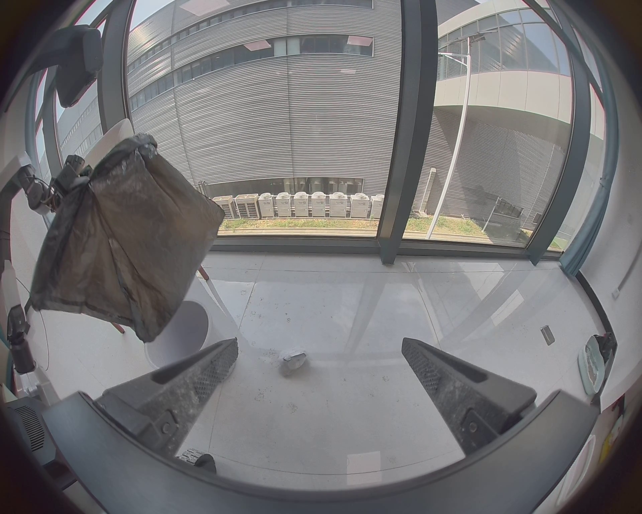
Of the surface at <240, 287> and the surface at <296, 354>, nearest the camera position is the surface at <296, 354>.
